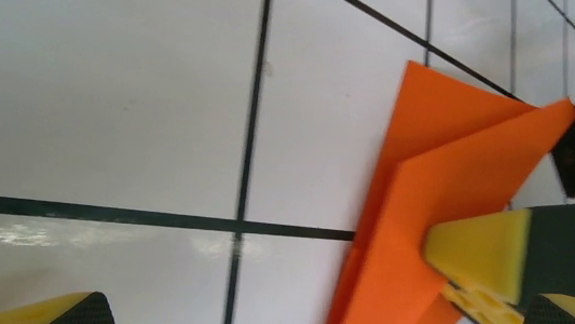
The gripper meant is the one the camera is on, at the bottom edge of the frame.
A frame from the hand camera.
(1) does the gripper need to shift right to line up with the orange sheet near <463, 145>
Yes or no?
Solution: Yes.
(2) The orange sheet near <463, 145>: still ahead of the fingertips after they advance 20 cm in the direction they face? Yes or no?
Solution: No.
